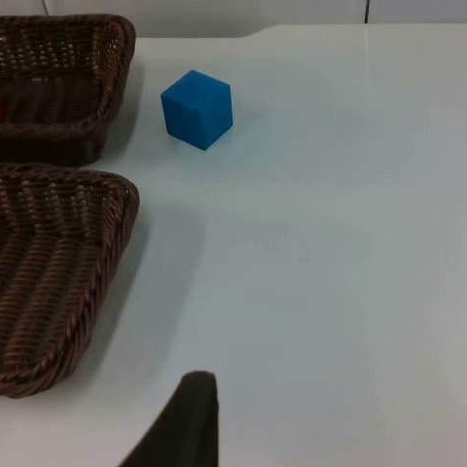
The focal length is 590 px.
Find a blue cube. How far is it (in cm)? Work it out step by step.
Pixel: (197, 102)
Edge pixels: (163, 92), (232, 125)
Size in pixels = sqrt((232 - 163)^2 + (125 - 92)^2) = 76 px
True size: about 7.6 cm
Depth = focal length * true size / size in pixels = 590 * 7.6 / 76 = 59.0 cm
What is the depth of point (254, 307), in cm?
46.2
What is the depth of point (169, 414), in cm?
9.4
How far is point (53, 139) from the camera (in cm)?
51.9
